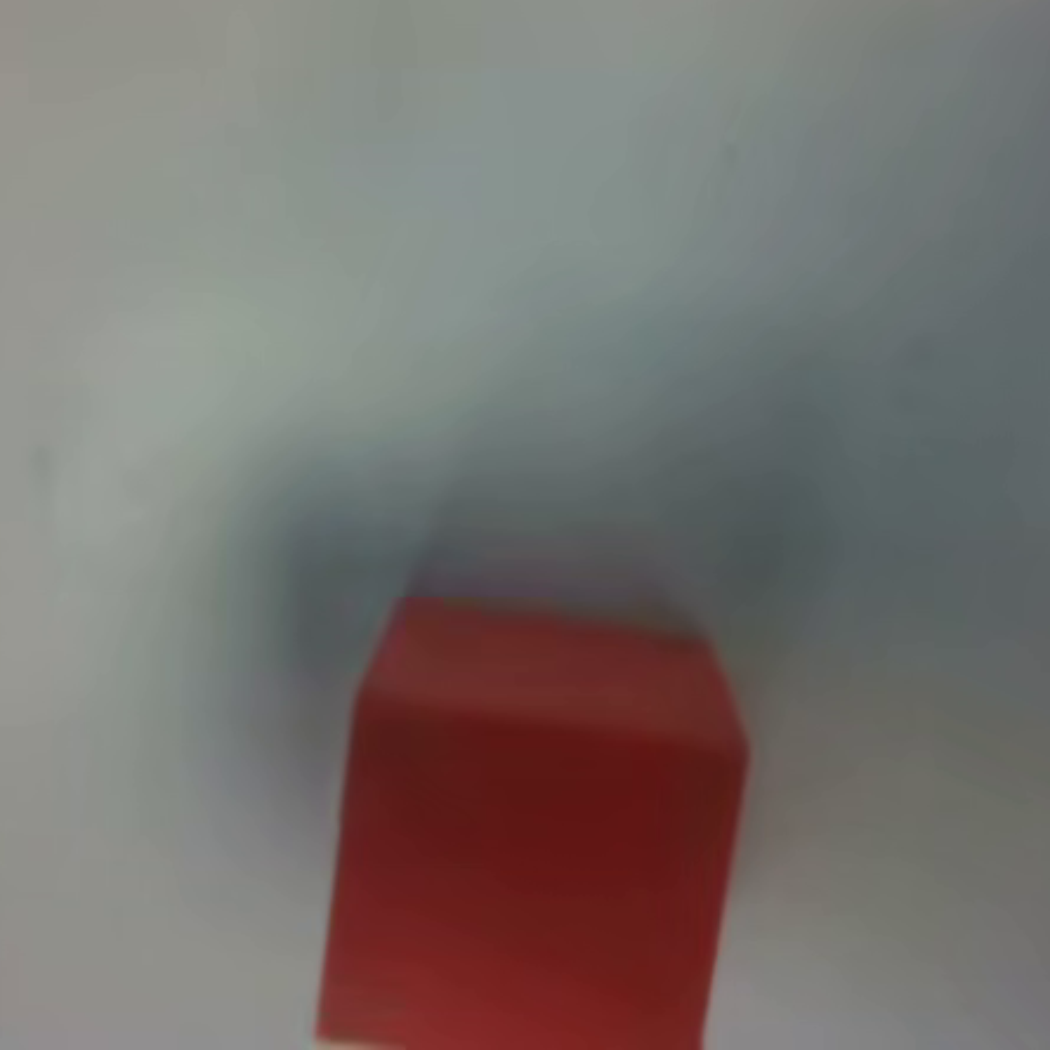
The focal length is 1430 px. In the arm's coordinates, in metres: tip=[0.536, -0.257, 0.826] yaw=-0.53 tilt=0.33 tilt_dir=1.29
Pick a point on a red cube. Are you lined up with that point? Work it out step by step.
Red cube: pixel (534, 827)
Where the gripper would land: (523, 761)
Gap right in the image ~ 0.001 m
Gap up in the image ~ -0.006 m
Image right, in the arm's axes = (cos(yaw), sin(yaw)) = (cos(-0.53), sin(-0.53)) = (0.863, -0.506)
Image up, in the arm's axes = (-sin(yaw), cos(yaw)) = (0.506, 0.863)
Move = gap right * image right + gap up * image up = 0.001 * (0.863, -0.506) + (-0.006) * (0.506, 0.863) = (-0.002, -0.006) m
Goal = tip + move = (0.536, -0.257) + (-0.002, -0.006) = (0.534, -0.263) m
Length of the move = sqrt((-0.002)**2 + (-0.006)**2) = 0.006 m
Lined up (within 0.02 m)? 0.006 < 0.02, so yes
